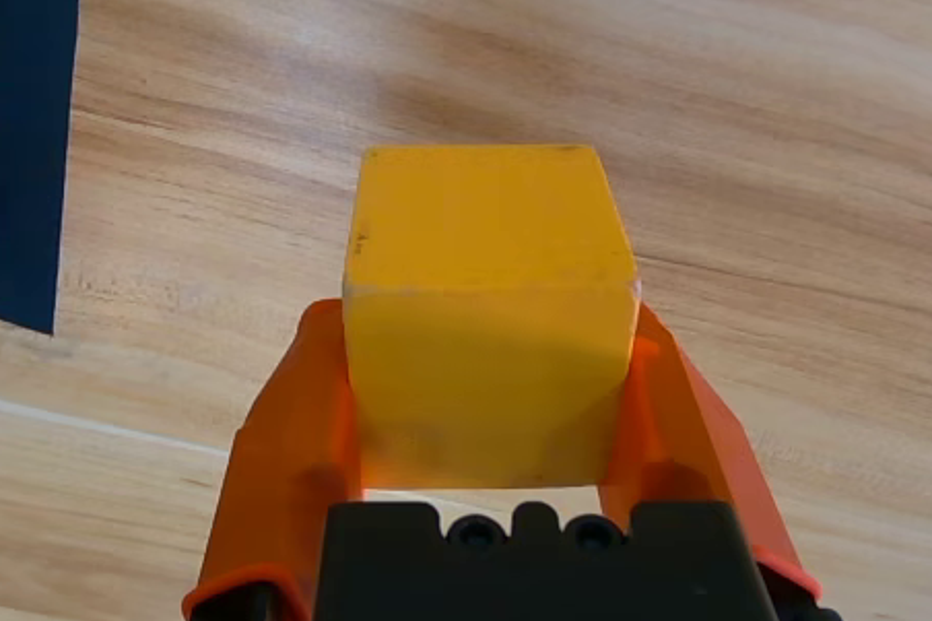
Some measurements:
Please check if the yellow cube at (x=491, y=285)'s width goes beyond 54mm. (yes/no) No.
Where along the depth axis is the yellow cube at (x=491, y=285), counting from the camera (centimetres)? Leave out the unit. 10.8
